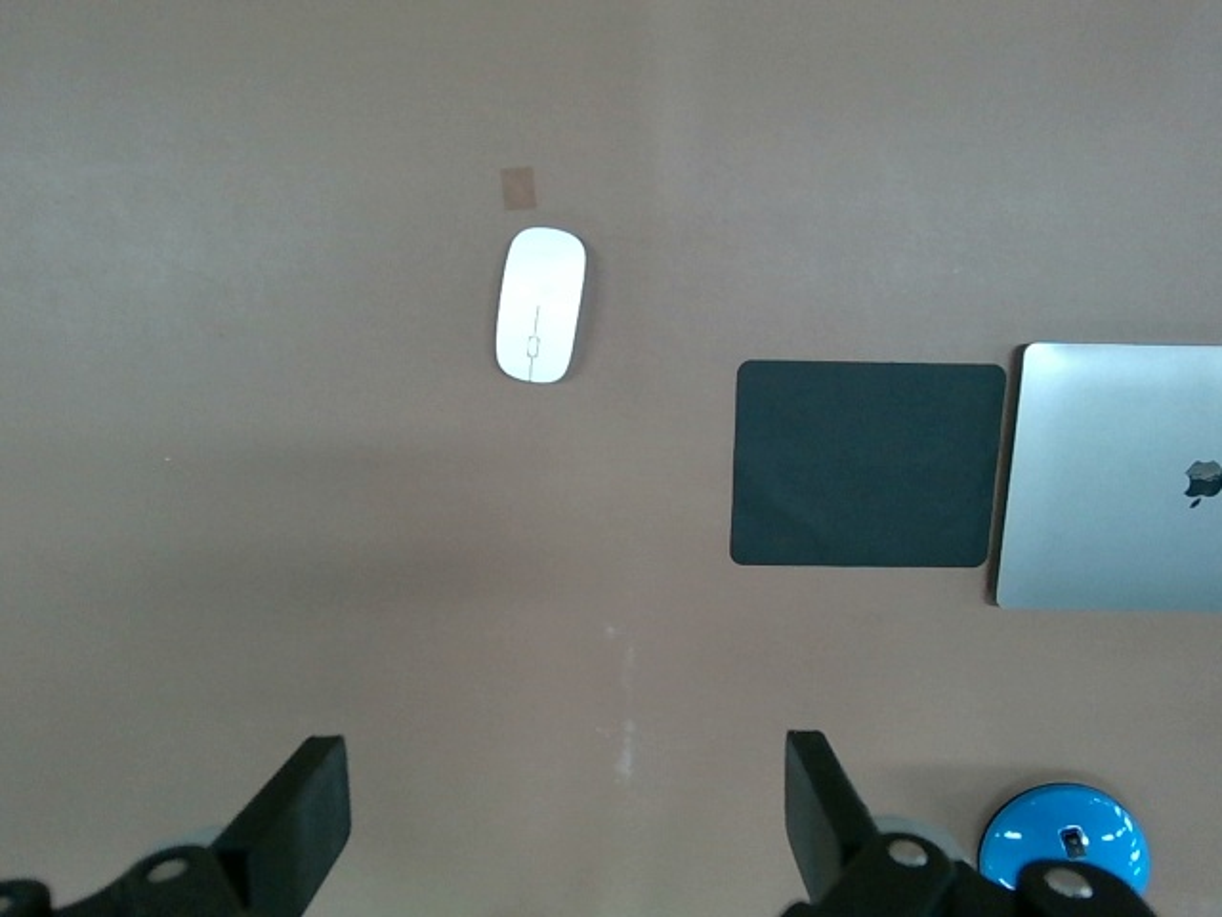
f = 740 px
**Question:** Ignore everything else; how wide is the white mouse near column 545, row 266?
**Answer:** 0.058 metres

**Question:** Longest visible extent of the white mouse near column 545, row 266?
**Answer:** 0.113 metres

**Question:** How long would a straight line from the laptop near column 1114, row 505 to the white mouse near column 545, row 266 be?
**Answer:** 0.482 metres

